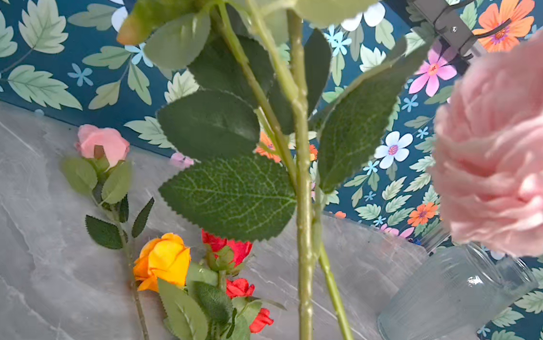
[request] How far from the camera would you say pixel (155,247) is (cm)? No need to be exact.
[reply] Approx. 34 centimeters
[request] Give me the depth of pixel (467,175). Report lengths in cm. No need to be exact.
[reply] Approx. 10 centimeters
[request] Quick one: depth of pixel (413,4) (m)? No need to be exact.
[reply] Approx. 0.46 meters
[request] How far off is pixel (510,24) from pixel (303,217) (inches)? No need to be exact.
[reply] Approx. 25 inches
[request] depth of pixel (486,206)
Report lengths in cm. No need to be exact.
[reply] Approx. 9 centimeters
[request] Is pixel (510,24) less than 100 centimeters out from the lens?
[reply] Yes
